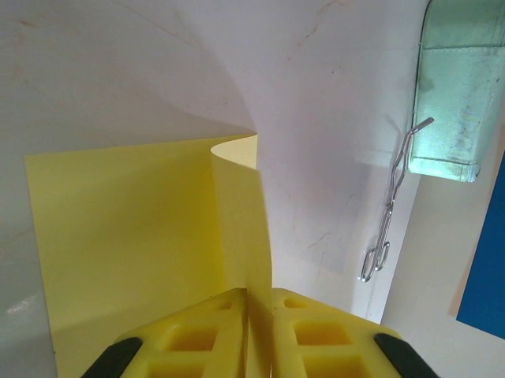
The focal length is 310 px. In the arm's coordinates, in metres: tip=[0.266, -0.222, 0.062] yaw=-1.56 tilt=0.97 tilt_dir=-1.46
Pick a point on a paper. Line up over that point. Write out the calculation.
Paper: at (136, 220)
Spot straight below the gripper: (159, 256)
Gap right in the picture: about -0.008 m
Gap up in the picture: about 0.018 m
Picture right, in the arm's axes = (cos(yaw), sin(yaw)) = (cos(-1.56), sin(-1.56)) = (0.011, -1.000)
Picture up, in the arm's axes = (-sin(yaw), cos(yaw)) = (1.000, 0.011)
Move = gap right * picture right + gap up * picture up = -0.008 * (0.011, -1.000) + 0.018 * (1.000, 0.011) = (0.018, 0.008) m
Target = tip + move = (0.266, -0.222) + (0.018, 0.008) = (0.284, -0.214) m
Distance to move = sqrt(0.018^2 + 0.008^2) = 0.01970 m
Lined up to begin with (within 0.02 m)? 0.01970 < 0.02, so yes
